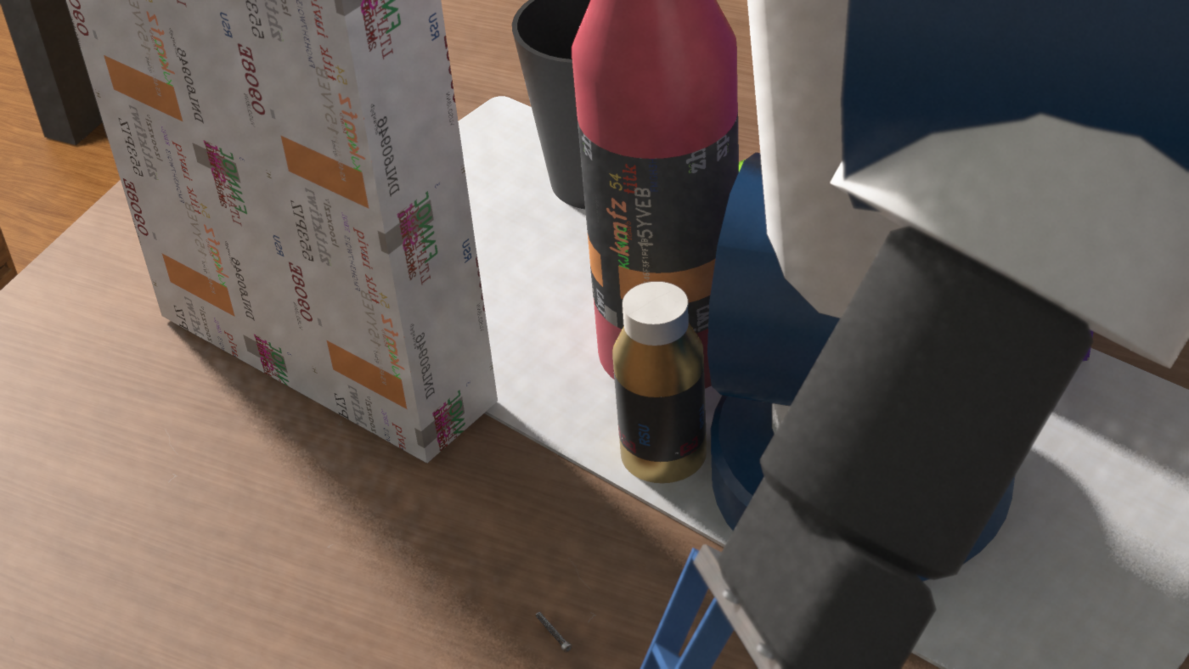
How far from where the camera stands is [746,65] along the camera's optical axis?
113.4cm

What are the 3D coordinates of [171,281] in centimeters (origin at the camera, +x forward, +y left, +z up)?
(94.7, 22.7, 2.8)

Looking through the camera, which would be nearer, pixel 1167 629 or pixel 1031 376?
pixel 1031 376

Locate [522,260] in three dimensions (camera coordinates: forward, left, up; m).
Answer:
(0.997, 0.041, 0.042)

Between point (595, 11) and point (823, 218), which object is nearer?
point (823, 218)

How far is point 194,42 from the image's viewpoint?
0.794 metres

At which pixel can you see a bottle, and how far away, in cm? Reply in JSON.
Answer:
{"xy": [659, 385], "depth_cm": 81.7}

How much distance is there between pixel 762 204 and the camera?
74.2 centimetres

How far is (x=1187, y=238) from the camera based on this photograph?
1.161 feet

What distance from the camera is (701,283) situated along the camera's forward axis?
861mm

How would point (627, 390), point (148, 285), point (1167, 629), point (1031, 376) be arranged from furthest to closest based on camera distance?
point (148, 285) → point (627, 390) → point (1167, 629) → point (1031, 376)

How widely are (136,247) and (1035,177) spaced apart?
2.531 ft

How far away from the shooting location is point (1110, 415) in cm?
87.4

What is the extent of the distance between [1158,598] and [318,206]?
0.417 meters

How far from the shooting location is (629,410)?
835 millimetres

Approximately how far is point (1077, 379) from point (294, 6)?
0.435 meters

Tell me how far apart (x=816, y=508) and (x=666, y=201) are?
45.7cm

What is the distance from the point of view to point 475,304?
0.861 meters
